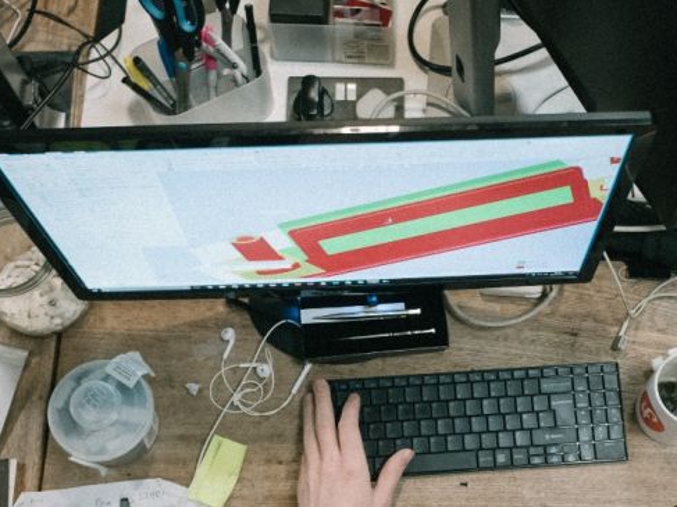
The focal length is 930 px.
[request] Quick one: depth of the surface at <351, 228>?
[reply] ~109 cm
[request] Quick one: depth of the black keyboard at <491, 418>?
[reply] ~128 cm
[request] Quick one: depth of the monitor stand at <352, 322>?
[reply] ~132 cm
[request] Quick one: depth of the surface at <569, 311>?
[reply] ~136 cm
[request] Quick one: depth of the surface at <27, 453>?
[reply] ~125 cm
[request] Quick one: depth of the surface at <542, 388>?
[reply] ~129 cm
